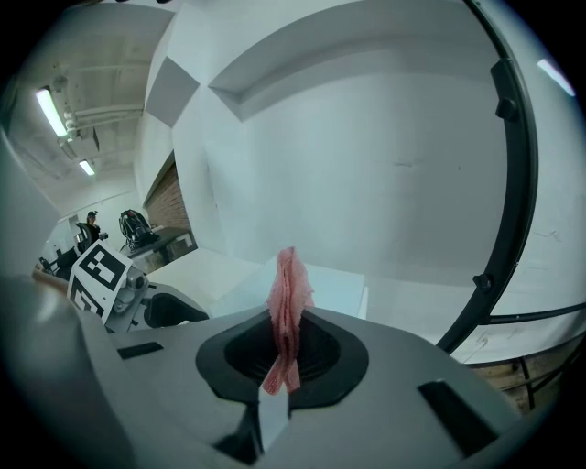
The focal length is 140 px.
| the surface at (351,326) distance from lens | 2.7 inches. |
| the surface at (346,196) z-depth | 16.3 inches. |
| estimated depth of the surface at (195,283) | 15.4 inches. |
| the surface at (263,286) observed depth | 10.8 inches. |
| true distance the surface at (351,326) to the surface at (336,303) | 6.3 inches. |
| the surface at (401,310) distance from the surface at (346,196) | 19.5 inches. |
